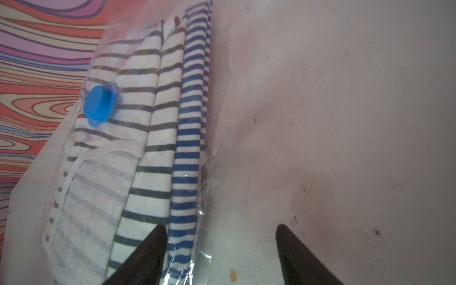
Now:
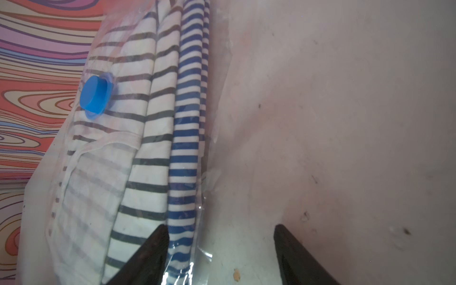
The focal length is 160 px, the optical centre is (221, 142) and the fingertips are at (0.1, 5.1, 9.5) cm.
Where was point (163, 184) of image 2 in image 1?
[166, 190]
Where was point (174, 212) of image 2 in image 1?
[176, 217]
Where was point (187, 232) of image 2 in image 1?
[187, 235]
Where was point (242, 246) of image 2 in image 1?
[239, 248]
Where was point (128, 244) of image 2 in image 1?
[131, 247]
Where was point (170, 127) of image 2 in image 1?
[174, 138]
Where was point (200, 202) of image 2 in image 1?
[200, 207]
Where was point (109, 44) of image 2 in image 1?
[113, 55]
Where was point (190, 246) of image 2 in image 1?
[191, 248]
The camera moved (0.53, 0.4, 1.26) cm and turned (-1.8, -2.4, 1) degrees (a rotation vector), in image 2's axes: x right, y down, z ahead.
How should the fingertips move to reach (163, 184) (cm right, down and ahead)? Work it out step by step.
Match in image 1: (166, 190)
Lens distortion: small
Without the rotation = (166, 190) rotated by (1.8, 2.4, -1) degrees = (175, 185)
Parallax in x = 175 − 163 = 12 px
Pixels from centre = 175 − 221 = -46 px
Depth = (focal length × move right − pixels from centre × move ahead) / parallax = (160 × 0.53 − (-46) × 1.26) / 12 = (84.8 − (-57.96)) / 12 = 142.76 / 12 = 11.9 cm
Right of the camera ≈ -4.3 cm
Down from the camera ≈ 2.9 cm
From the fingertips = (right, down, depth) − fingertips = (-4.3, 2.9, 11.9) − (0.1, 5.1, 9.5) = (-4.4, -2.2, 2.4) cm
Between the fingers? no
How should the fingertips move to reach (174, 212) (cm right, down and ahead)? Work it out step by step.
Match in image 1: (176, 217)
Lens distortion: small
Without the rotation = (176, 217) rotated by (1.8, 2.4, -1) degrees = (185, 211)
Parallax in x = 185 − 174 = 11 px
Pixels from centre = 185 − 221 = -36 px
Depth = (focal length × move right − pixels from centre × move ahead) / parallax = (160 × 0.53 − (-36) × 1.26) / 11 = (84.8 − (-45.36)) / 11 = 130.16 / 11 = 11.8 cm
Right of the camera ≈ -3.4 cm
Down from the camera ≈ 4.9 cm
From the fingertips = (right, down, depth) − fingertips = (-3.4, 4.9, 11.8) − (0.1, 5.1, 9.5) = (-3.5, -0.2, 2.3) cm
Between the fingers? no
